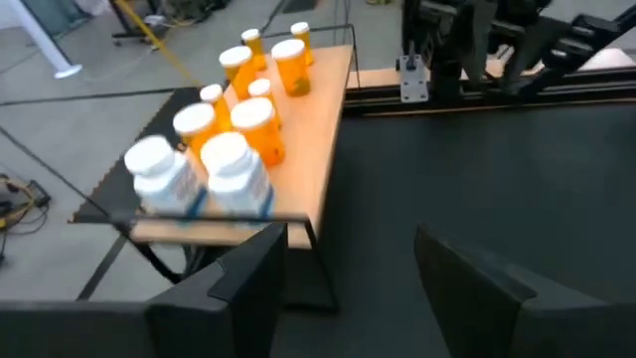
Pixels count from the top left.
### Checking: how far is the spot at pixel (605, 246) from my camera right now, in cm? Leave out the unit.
38.2

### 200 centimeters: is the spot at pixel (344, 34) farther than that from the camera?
Yes.

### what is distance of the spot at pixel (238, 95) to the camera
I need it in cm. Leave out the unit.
47.3

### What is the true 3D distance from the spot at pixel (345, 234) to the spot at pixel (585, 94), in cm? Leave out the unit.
49.5

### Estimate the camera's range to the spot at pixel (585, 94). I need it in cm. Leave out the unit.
55.8

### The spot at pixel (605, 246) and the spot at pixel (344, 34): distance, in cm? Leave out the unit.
298.1

